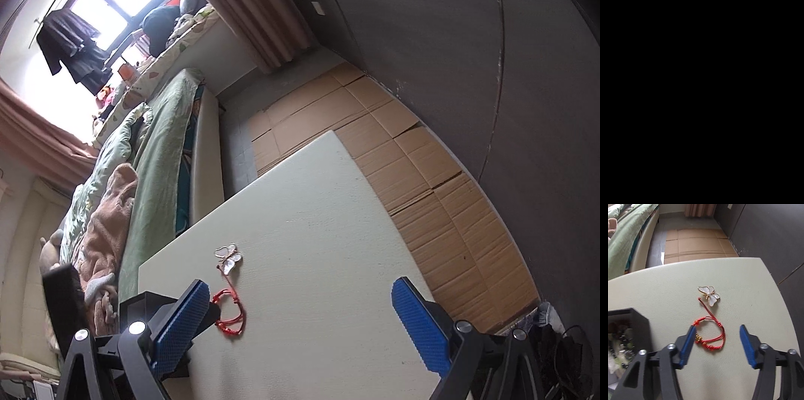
<question>Looking at this photo, what's the depth of the butterfly brooch at (709, 295) (cm)?</question>
<answer>17.5</answer>
<question>For this image, determine the depth of the point at (719, 369). [cm]</question>
<answer>13.5</answer>
<question>need distance the counter at (750, 287) to the point at (783, 250)
[cm]</question>
<answer>51.5</answer>
<question>Need the farther of the point at (783, 250) and the counter at (750, 287) from the camera.</question>
<answer>point at (783, 250)</answer>
<question>distance camera the point at (718, 365)
[cm]</question>
<answer>13.8</answer>
<question>Estimate the distance between the camera and the point at (757, 236). [cm]</question>
<answer>58.9</answer>
<question>is the camera less than 35 cm away from the point at (764, 286)
Yes or no?</question>
<answer>Yes.</answer>
<question>Estimate how far from the lens the point at (742, 285) is. [cm]</question>
<answer>20.0</answer>
